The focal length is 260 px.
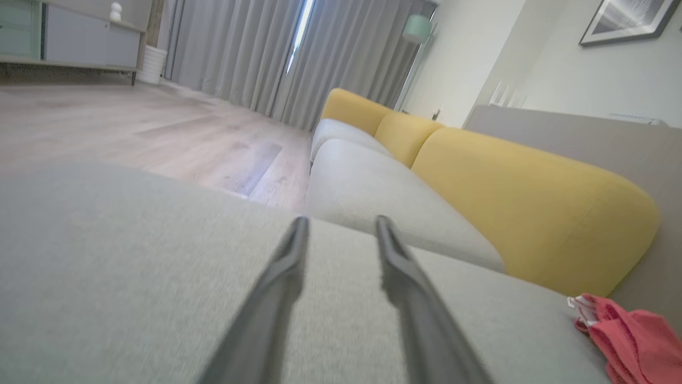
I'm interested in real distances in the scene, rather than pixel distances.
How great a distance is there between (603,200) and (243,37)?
3.71 meters

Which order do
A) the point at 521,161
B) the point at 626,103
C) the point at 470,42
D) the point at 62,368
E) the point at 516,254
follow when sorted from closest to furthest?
the point at 62,368 → the point at 516,254 → the point at 521,161 → the point at 626,103 → the point at 470,42

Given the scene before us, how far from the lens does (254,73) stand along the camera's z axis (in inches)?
130.31

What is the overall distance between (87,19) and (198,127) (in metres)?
0.94

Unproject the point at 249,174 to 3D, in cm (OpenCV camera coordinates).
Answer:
(-51.7, -16.3, 148.4)

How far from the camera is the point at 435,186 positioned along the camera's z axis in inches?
52.56

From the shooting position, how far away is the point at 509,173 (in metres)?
0.91

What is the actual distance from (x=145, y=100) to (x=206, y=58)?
1497mm

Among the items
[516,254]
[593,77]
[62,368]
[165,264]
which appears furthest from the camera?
[593,77]

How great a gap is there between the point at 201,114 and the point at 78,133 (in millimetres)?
1222

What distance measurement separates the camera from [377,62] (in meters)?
3.39

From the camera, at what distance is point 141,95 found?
7.084 ft

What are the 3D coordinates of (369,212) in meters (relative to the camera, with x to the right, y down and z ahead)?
(0.074, 0.022, 0.662)

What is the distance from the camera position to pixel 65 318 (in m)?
0.16

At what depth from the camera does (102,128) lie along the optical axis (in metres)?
1.30

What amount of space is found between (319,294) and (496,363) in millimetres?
198

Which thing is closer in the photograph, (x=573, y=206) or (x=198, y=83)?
(x=573, y=206)

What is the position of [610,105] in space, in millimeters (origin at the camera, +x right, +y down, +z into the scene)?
(1294, -466, 1177)

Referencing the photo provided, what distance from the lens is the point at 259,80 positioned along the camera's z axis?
131.33 inches

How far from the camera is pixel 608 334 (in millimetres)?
327

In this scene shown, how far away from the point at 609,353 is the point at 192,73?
4.11m

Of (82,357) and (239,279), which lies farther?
(239,279)

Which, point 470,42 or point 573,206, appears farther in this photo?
point 470,42
